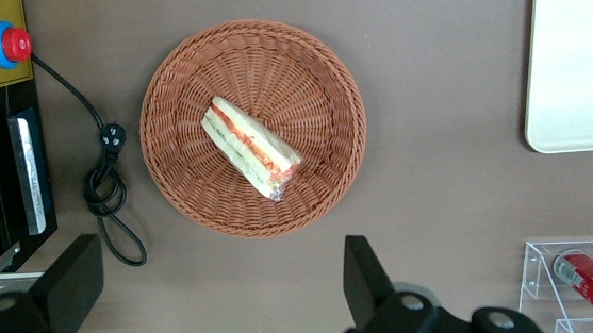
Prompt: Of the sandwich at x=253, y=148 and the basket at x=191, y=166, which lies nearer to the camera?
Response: the sandwich

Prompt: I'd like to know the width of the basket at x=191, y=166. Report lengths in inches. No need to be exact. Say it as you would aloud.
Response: eleven inches

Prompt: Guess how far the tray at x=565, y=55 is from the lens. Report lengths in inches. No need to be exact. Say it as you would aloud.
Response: twenty-two inches

